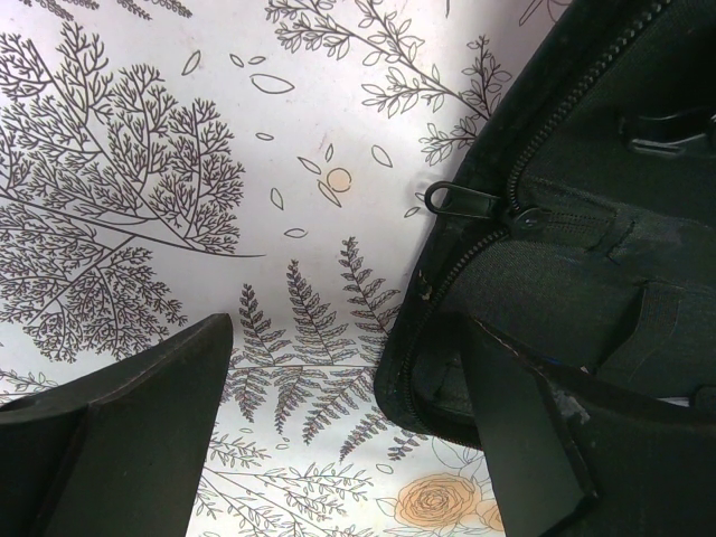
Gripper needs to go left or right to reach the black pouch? Right.
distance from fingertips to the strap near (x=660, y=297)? 0.109 m.
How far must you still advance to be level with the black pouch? 0.013 m.
